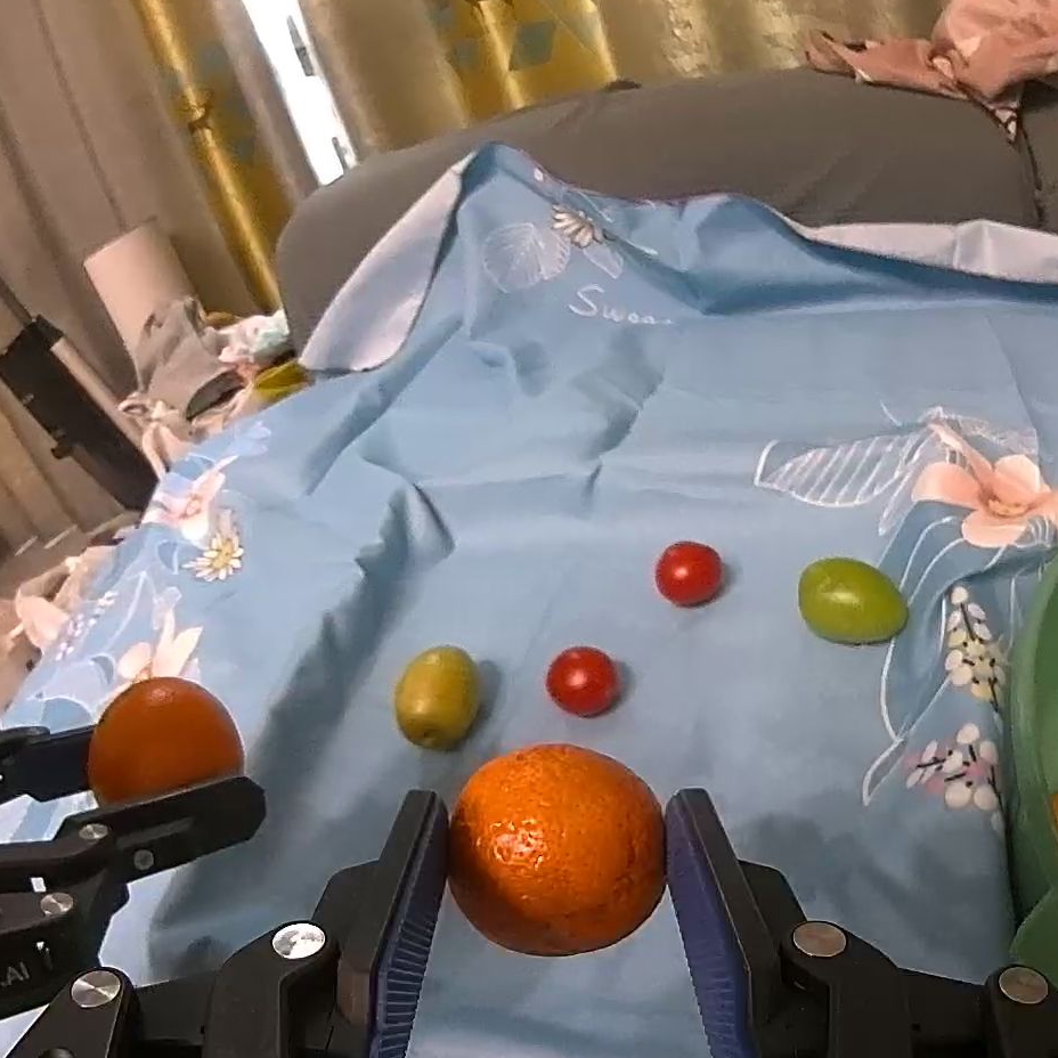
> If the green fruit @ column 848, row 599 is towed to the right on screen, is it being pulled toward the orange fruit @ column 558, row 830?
No
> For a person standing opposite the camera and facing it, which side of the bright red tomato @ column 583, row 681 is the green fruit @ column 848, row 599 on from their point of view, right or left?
Left
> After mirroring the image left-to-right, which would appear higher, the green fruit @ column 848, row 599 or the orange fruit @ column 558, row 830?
The green fruit
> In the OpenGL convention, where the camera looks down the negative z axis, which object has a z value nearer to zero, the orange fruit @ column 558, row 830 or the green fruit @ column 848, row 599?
The orange fruit
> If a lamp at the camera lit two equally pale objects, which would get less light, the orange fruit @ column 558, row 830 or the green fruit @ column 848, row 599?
The green fruit
